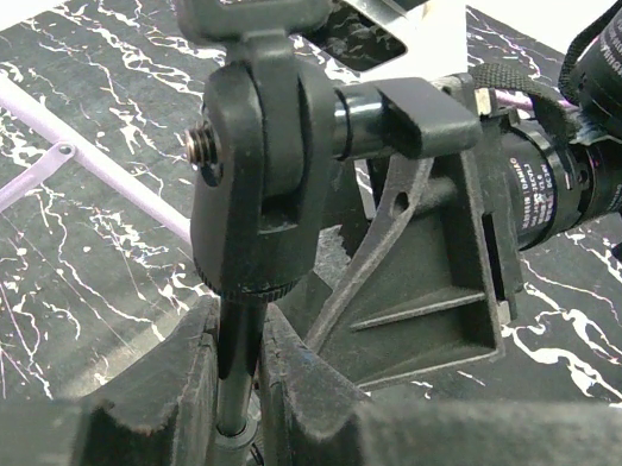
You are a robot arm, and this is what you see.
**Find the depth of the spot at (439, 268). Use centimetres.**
It's about 18.9 centimetres away.

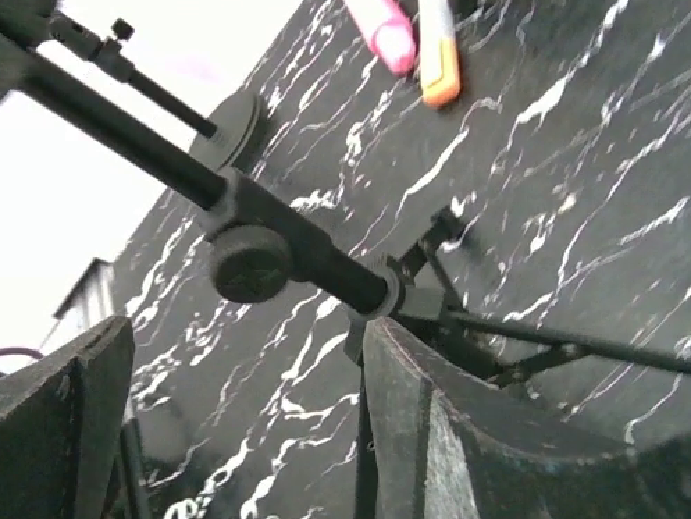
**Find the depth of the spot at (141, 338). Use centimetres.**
It's about 52.6 centimetres away.

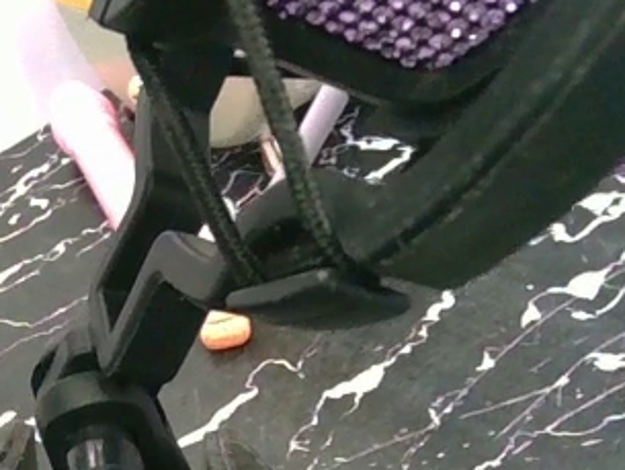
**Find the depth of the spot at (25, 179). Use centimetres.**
It's about 60.4 centimetres away.

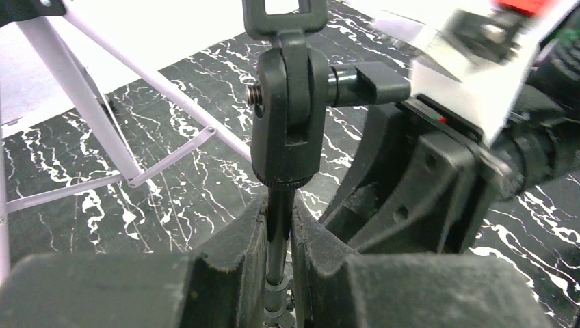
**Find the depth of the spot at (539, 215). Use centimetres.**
It's about 40.3 centimetres away.

